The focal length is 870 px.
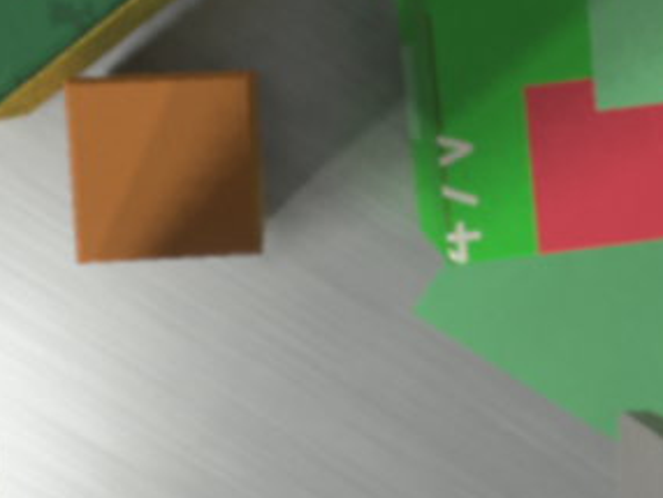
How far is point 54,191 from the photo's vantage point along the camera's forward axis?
0.516ft

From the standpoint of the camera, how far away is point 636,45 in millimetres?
127

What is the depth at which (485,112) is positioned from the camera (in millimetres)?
127

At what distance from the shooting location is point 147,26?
0.152m

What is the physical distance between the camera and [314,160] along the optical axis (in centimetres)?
15.9

